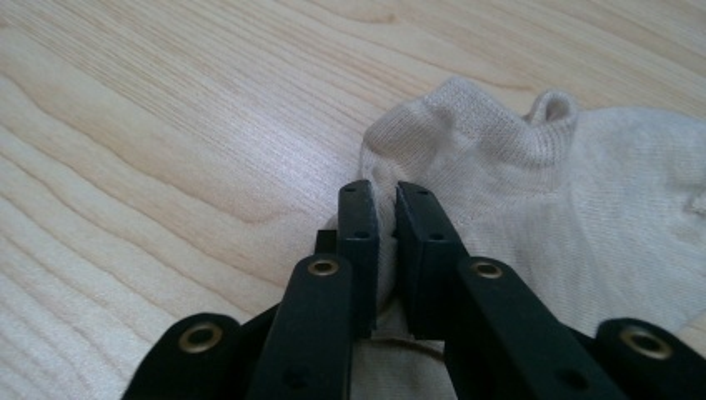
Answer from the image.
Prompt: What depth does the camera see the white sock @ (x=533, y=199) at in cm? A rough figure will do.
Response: Depth: 11 cm.

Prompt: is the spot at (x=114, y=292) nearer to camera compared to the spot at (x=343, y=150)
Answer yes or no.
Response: yes

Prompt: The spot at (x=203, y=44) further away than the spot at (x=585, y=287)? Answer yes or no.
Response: yes

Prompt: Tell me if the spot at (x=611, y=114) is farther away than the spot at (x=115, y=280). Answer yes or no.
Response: yes

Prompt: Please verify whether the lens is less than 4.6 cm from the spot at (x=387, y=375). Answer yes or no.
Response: no

